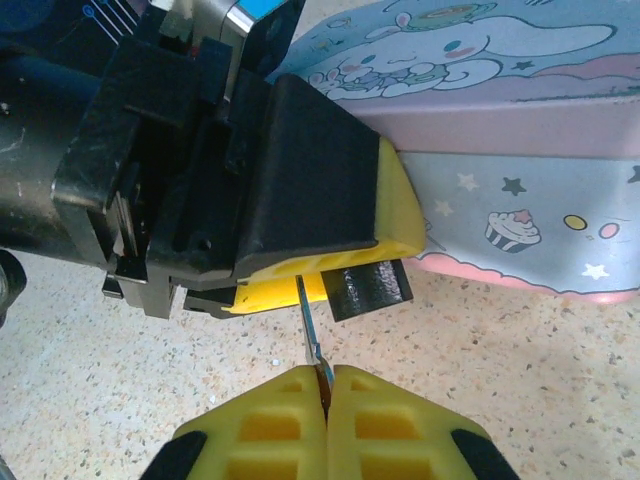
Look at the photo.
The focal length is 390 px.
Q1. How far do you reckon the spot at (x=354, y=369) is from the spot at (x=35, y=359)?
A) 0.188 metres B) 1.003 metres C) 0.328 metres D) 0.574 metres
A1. C

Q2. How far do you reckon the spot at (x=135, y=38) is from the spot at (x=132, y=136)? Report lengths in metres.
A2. 0.025 metres

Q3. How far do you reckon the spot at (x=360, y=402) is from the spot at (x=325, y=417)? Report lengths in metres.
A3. 0.008 metres

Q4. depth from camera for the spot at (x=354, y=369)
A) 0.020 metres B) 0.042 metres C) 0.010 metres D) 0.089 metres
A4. D

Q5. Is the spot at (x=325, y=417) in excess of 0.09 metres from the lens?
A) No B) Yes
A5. A

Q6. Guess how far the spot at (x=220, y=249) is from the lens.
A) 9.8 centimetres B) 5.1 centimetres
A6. A

